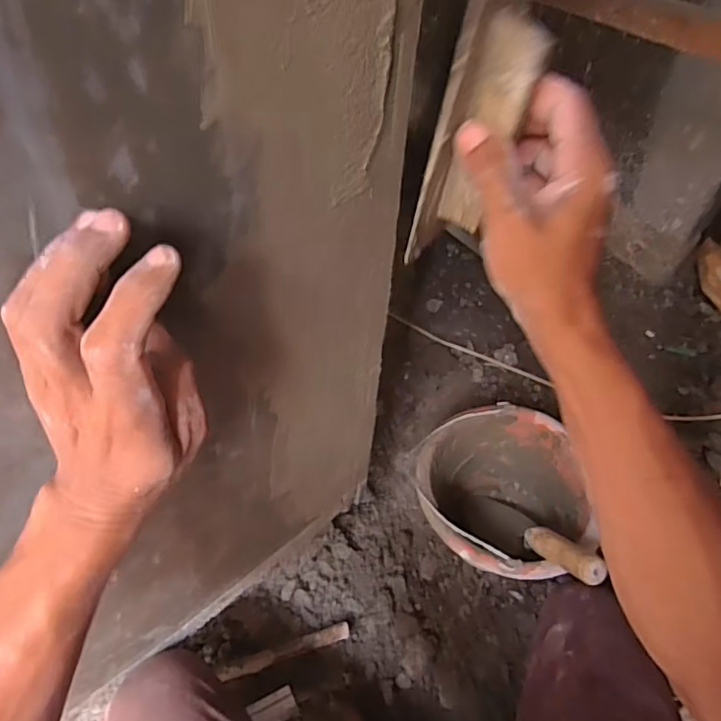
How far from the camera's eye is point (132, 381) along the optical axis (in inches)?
9.09

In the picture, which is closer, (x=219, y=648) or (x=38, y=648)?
(x=38, y=648)

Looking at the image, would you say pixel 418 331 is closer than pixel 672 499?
No

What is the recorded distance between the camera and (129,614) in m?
0.520

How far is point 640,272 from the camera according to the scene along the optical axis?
1.225 meters

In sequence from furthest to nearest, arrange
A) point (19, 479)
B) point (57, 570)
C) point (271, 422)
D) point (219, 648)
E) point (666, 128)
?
point (666, 128) > point (219, 648) > point (271, 422) > point (19, 479) > point (57, 570)

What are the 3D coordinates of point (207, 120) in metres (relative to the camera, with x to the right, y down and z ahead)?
(-0.075, -0.117, 0.270)

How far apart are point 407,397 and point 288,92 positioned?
79.1 centimetres

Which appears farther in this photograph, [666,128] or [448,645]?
[666,128]

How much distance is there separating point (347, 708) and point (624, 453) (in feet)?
2.024

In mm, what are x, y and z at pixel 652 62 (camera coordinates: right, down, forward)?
(532, -543, 1002)

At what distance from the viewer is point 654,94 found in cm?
102.6

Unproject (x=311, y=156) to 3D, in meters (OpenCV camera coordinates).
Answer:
(-0.029, -0.120, 0.325)

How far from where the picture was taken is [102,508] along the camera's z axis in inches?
11.22

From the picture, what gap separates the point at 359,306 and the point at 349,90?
183 mm

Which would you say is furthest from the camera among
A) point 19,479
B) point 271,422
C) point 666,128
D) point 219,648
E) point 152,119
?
point 666,128

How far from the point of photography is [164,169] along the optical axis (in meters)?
0.271

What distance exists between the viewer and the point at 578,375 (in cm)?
30.7

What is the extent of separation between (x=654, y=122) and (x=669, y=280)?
0.345 metres

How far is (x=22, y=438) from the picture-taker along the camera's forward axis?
0.310 m

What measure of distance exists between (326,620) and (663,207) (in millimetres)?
1024

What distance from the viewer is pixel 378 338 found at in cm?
52.2

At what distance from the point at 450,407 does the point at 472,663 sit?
1.372ft
